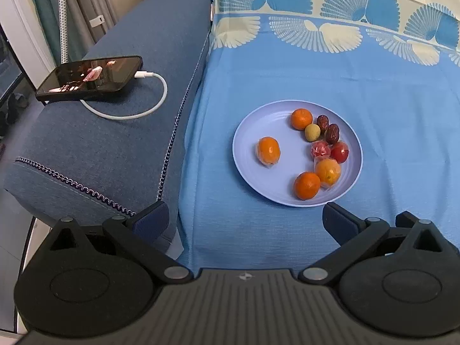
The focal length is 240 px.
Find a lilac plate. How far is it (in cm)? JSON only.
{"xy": [269, 120], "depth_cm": 40.2}
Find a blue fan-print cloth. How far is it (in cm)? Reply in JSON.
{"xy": [421, 112], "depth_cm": 41.1}
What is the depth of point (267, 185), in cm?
33.3
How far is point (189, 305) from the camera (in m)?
0.047
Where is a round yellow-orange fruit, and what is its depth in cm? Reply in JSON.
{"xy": [306, 186], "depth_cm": 30.0}
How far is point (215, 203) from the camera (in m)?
0.318
